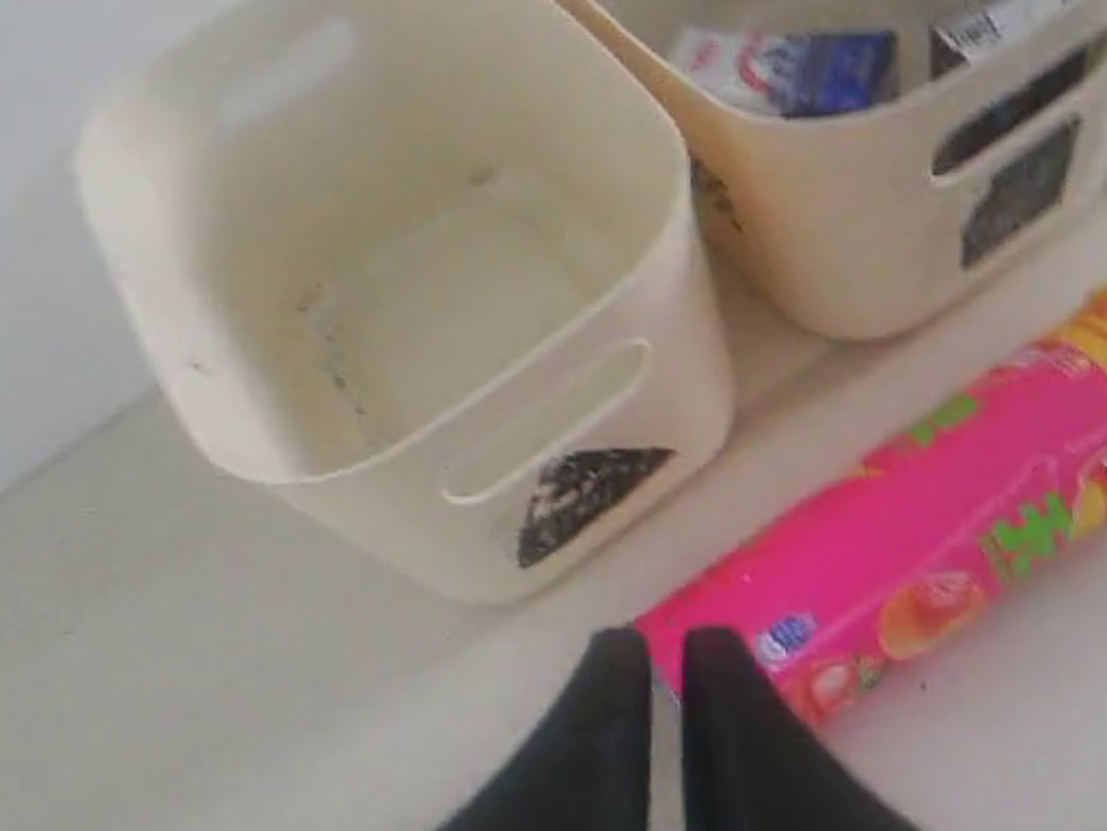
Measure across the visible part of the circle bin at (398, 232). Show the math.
Physical size ≈ 18.1 cm
Edge pixels: (190, 435), (658, 110)
Apparent size = √((658 - 190)² + (435 - 110)²) = 570 px
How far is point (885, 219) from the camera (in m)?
0.374
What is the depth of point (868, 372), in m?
0.448
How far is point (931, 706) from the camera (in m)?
0.378
